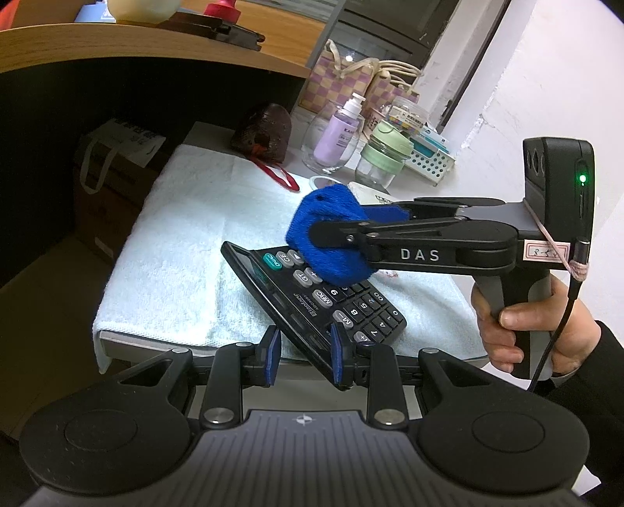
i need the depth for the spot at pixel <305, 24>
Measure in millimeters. 511
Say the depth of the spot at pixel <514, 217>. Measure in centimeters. 14.8
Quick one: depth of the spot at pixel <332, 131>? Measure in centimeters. 44.7
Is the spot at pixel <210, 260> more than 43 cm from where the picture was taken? No
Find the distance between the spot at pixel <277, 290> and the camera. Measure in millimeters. 183
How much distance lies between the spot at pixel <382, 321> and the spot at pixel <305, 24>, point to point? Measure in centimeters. 67.0
